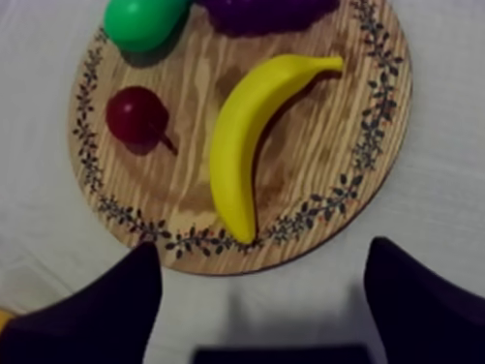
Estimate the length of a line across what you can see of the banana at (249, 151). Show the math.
Physical size: about 13.7 cm
Edges: (217, 213), (299, 56)
Apparent size = sqrt((299 - 217)^2 + (213 - 56)^2) = 177 px
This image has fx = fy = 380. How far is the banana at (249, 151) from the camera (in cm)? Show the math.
Distance = focal length * physical size / apparent size = 380 * 13.7 / 177 = 29.4 cm
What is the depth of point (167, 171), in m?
0.324
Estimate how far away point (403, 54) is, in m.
0.274
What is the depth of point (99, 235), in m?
0.337
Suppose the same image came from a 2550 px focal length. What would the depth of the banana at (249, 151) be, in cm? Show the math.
Distance = focal length * physical size / apparent size = 2550 * 13.7 / 177 = 197.4 cm
